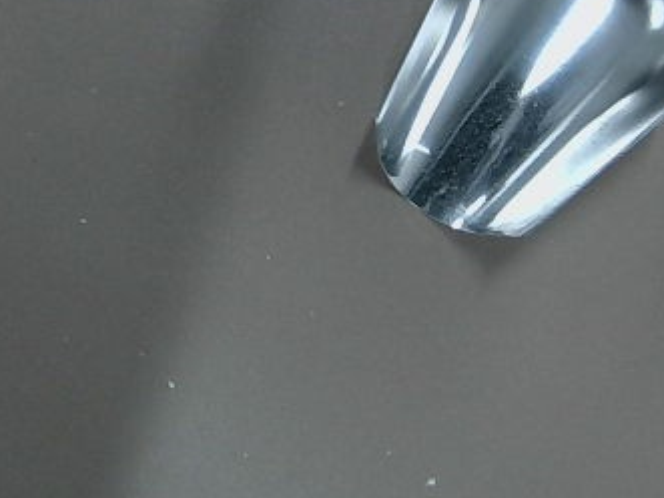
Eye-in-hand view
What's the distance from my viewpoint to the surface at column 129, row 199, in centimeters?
33.8 centimeters
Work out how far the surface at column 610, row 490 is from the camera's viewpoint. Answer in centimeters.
35.8 centimeters
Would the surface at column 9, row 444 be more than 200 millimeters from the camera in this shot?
yes
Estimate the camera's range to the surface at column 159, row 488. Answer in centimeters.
34.3 centimeters
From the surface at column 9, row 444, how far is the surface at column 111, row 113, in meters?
0.124 meters
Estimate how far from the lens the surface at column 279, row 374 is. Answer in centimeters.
34.6 centimeters
